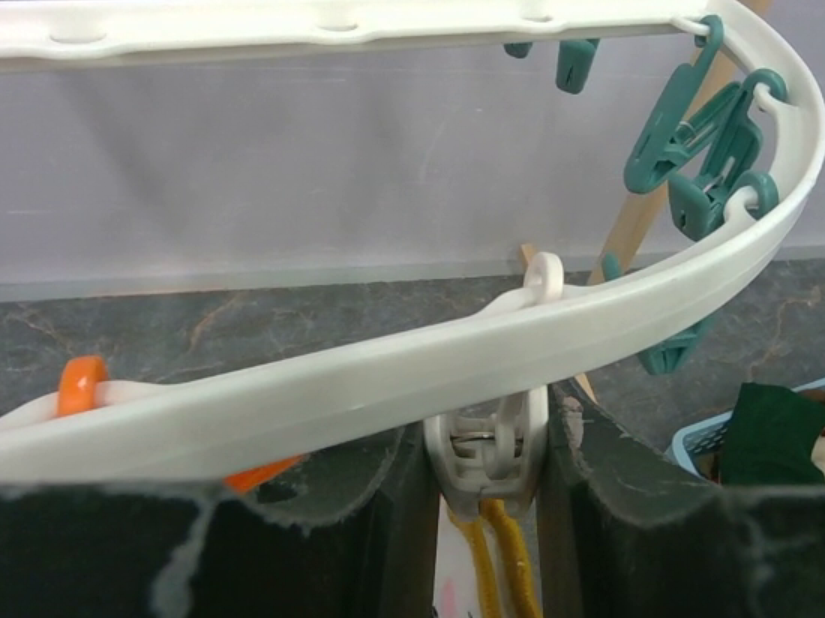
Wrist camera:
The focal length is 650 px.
side offset from the jaws to the blue basket located at (699, 438): Right 0.175 m.
forward reach from the jaw tips to the blue basket located at (699, 438): 0.165 m.
the white clip located at (488, 450) separation from fingertips: 0.032 m.
